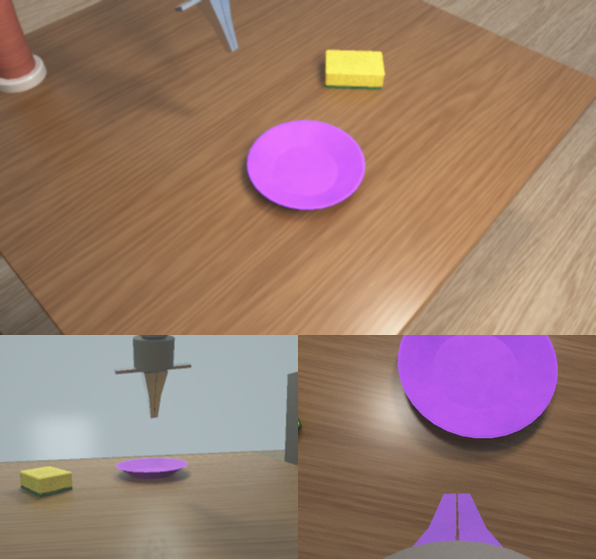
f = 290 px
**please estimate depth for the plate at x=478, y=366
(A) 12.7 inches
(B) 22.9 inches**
(A)

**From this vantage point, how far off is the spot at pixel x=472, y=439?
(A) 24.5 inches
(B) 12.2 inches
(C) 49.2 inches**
(B)

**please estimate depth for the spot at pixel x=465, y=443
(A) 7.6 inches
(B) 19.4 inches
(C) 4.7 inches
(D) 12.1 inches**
(D)

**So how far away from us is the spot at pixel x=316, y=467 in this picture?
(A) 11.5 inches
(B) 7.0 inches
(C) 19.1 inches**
(A)

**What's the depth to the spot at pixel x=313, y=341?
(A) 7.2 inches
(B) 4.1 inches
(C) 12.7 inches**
(C)

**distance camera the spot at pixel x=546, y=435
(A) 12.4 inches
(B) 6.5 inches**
(A)

